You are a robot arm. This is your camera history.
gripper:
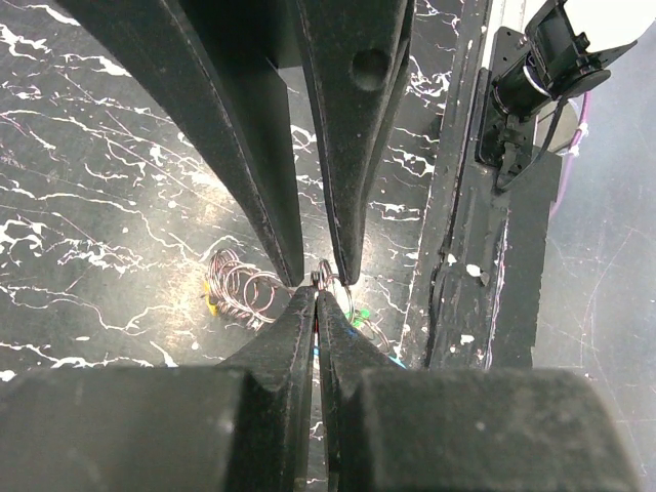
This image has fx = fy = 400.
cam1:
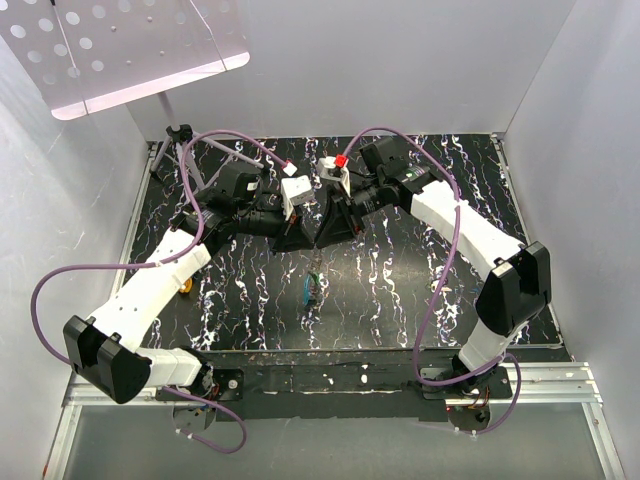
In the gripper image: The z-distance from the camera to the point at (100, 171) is 38.0cm.
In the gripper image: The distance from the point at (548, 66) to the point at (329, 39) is 41.2cm.
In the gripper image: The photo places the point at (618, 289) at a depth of 48.5cm.
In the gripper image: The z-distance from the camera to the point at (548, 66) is 39.2cm.
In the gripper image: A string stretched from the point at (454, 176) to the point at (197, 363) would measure 34.7cm.
